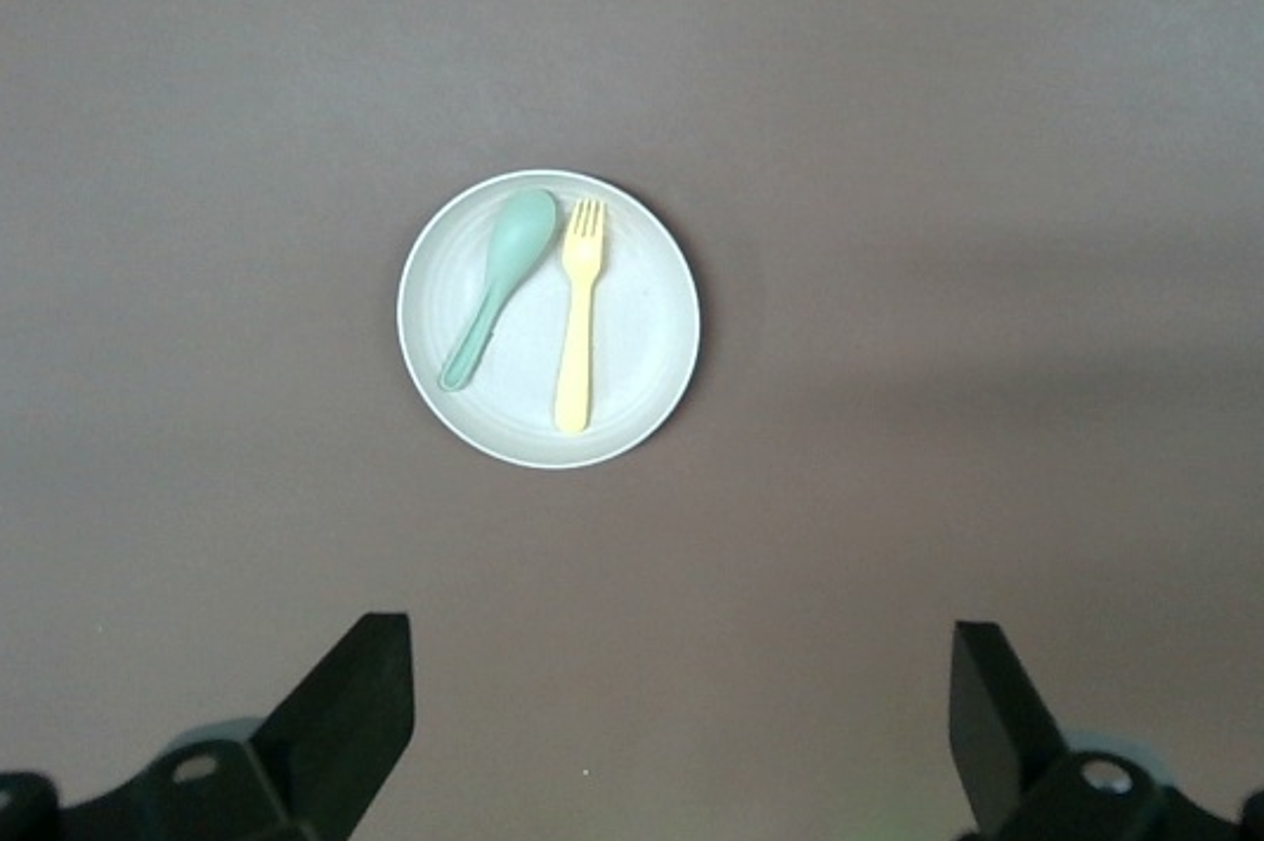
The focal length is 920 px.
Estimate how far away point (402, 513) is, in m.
0.65
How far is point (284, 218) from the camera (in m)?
0.62
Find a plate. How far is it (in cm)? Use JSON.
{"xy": [648, 294], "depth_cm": 61.6}
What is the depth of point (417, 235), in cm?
61.8
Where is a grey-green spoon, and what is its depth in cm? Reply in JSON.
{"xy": [528, 220], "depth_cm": 59.0}
